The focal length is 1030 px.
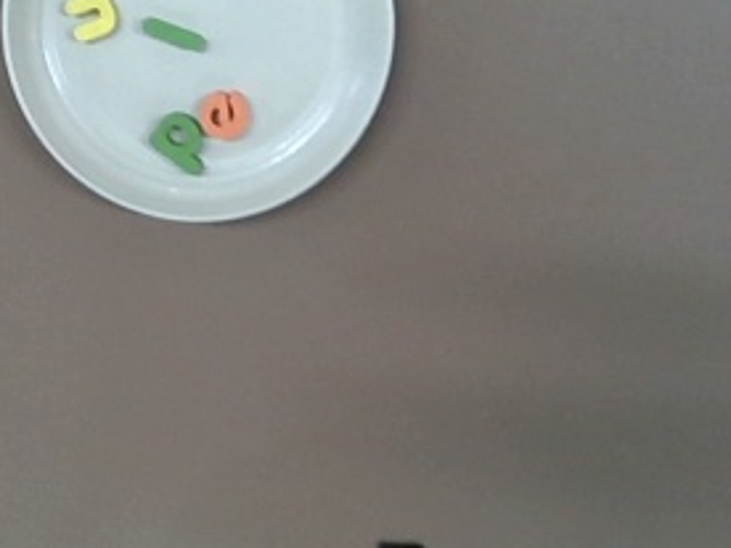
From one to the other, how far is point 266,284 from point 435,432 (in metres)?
0.13

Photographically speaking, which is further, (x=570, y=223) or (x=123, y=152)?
(x=570, y=223)

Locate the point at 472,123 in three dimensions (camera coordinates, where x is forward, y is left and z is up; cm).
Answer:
(55.7, -5.6, 8.1)

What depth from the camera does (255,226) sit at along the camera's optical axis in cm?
56.2

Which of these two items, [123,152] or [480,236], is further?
[480,236]

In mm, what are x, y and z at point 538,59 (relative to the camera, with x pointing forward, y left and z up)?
(551, -90, 114)

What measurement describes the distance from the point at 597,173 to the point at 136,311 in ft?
0.86

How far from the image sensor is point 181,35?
1.717 ft

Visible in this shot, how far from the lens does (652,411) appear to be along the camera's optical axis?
24.12 inches

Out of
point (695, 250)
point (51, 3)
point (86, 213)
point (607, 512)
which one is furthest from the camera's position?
point (607, 512)

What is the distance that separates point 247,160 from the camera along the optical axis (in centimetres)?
54.5

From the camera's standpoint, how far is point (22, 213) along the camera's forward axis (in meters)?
0.55

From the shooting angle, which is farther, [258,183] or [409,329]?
[409,329]

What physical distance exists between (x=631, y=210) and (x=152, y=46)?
0.27 meters

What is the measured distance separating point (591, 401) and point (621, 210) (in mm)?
111

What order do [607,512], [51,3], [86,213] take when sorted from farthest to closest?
[607,512] > [86,213] > [51,3]

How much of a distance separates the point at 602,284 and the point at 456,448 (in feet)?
0.41

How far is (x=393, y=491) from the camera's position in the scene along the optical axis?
613 mm

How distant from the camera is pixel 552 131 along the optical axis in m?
0.56

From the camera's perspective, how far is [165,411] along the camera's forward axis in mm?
588

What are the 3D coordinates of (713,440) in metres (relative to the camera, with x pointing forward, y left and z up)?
(0.621, -0.196, -0.094)

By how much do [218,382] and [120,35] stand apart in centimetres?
20.2

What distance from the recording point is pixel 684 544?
2.095ft
